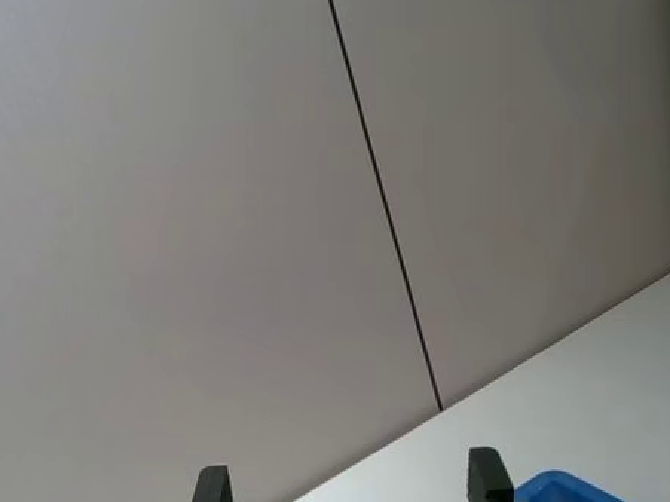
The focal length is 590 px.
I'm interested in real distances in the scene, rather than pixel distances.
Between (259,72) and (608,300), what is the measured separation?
1.648 feet

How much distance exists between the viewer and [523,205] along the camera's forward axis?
0.63 meters

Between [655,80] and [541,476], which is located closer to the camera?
[541,476]

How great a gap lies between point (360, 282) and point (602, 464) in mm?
256

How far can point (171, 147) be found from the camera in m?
0.46

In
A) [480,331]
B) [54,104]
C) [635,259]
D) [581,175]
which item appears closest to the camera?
[54,104]

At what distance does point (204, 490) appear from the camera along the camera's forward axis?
17.1cm

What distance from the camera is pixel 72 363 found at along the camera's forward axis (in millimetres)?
442

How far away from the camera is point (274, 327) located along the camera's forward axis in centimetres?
51.7

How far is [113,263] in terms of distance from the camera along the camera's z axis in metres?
0.45

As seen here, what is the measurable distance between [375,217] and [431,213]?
65 mm

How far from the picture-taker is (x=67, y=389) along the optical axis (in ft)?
1.45

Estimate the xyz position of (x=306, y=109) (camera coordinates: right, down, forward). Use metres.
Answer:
(-0.024, -0.121, 0.509)

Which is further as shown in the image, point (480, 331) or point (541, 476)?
point (480, 331)

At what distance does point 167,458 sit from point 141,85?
302 mm

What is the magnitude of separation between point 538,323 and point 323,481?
30.2 centimetres

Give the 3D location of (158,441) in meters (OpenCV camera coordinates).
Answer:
(-0.147, 0.159, 0.479)

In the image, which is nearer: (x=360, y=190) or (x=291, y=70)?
(x=291, y=70)

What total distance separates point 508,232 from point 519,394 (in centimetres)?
17.0

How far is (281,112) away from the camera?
49.9cm

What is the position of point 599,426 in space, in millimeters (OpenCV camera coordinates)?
(236, 157, 514)

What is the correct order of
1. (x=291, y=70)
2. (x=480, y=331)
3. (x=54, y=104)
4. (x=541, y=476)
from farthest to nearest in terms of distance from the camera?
(x=480, y=331) > (x=291, y=70) > (x=54, y=104) > (x=541, y=476)

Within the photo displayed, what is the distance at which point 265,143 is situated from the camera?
495 mm
